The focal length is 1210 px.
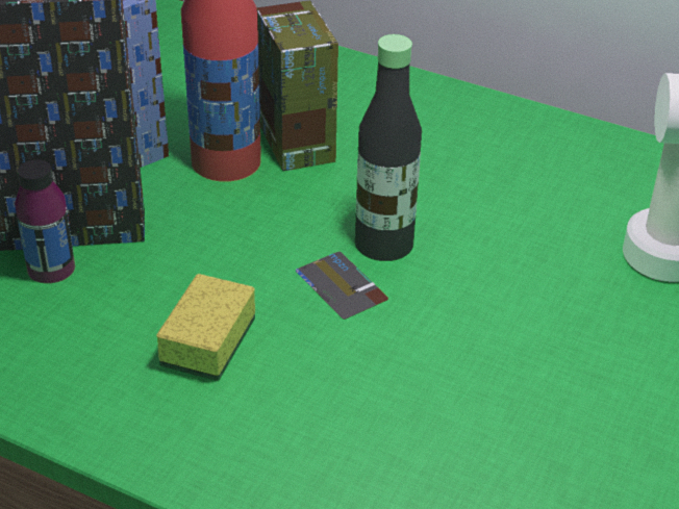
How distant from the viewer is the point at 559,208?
4.200 ft

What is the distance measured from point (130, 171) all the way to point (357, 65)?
16.74 inches

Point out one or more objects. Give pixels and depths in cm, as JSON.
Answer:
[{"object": "bottle", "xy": [44, 224], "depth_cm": 112.8}, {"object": "box", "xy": [298, 84], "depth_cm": 125.6}, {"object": "sponge", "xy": [206, 327], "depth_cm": 107.4}, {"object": "card", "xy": [342, 284], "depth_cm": 117.9}]

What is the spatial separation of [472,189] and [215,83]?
297mm

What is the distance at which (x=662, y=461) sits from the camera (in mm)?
1016

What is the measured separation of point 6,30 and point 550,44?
745mm

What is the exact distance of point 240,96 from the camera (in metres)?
1.243

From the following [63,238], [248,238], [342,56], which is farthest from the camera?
[342,56]

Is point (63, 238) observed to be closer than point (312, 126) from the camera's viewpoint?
Yes

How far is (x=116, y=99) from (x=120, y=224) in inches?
5.74

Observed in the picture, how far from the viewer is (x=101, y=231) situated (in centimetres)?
120.9

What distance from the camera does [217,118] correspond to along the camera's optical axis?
4.111ft

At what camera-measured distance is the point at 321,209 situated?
1.271 meters

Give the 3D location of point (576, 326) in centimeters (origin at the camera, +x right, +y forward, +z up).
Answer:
(22.3, 114.1, -6.8)

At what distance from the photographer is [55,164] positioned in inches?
45.35

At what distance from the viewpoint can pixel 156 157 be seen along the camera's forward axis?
4.356 feet

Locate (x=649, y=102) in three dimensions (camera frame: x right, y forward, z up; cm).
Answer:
(39.2, 152.6, 19.2)
